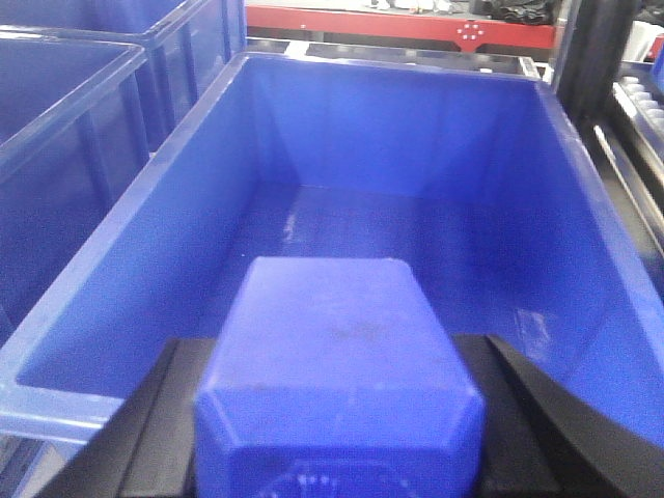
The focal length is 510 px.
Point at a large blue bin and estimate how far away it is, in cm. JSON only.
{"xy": [460, 175], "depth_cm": 63.6}
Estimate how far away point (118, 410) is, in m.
0.083
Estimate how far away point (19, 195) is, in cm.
42.8
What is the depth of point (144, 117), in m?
0.628
